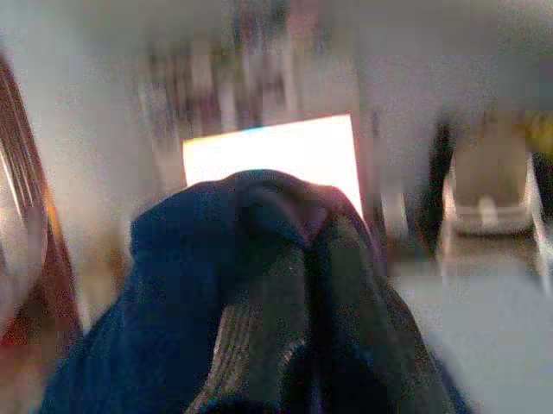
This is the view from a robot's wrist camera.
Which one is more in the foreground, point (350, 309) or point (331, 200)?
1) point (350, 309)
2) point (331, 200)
1) point (350, 309)
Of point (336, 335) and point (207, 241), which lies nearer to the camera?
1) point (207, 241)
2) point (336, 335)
2) point (336, 335)
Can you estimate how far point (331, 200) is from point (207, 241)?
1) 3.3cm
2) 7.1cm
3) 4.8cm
1) 3.3cm
